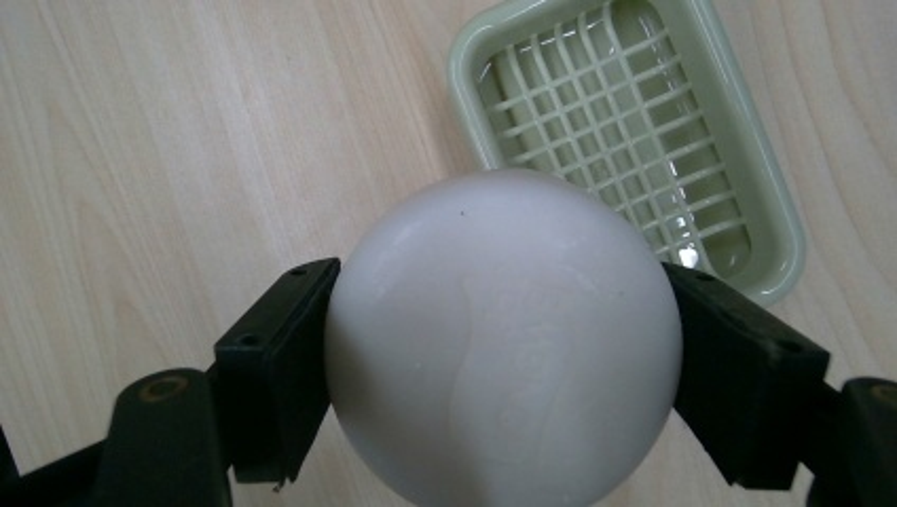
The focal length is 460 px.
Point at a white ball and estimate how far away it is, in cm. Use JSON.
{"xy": [506, 341], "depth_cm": 7.2}
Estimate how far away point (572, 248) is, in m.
0.074
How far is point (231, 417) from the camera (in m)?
0.067
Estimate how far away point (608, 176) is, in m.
0.165
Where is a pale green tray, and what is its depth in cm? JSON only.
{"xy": [599, 91], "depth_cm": 16.2}
